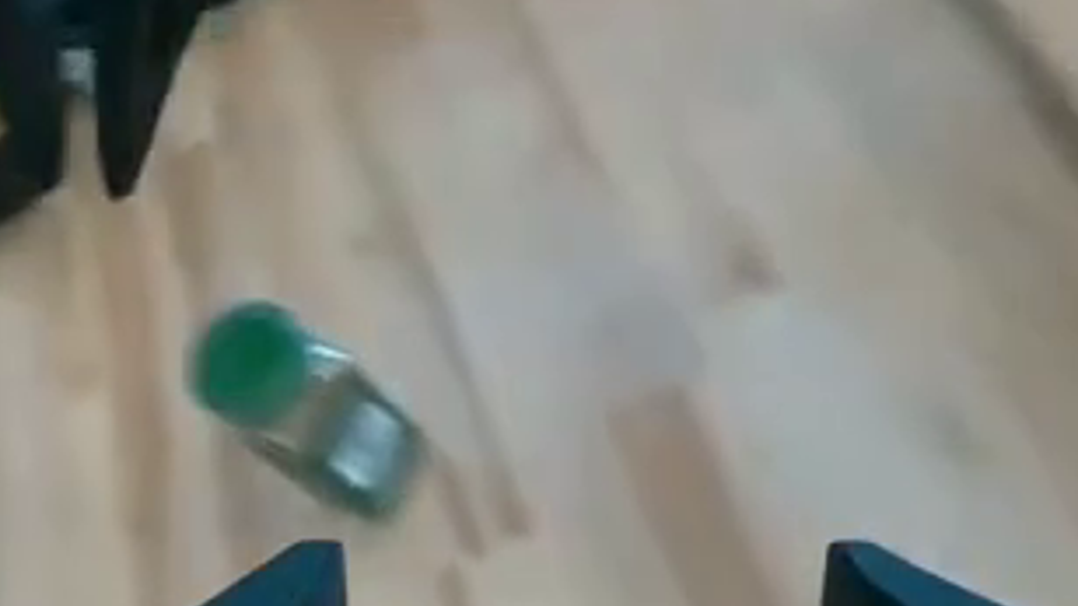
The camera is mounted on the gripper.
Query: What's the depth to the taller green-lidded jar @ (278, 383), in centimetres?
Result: Around 38.8 cm
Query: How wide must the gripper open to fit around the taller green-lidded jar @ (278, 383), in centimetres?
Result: Around 4.8 cm
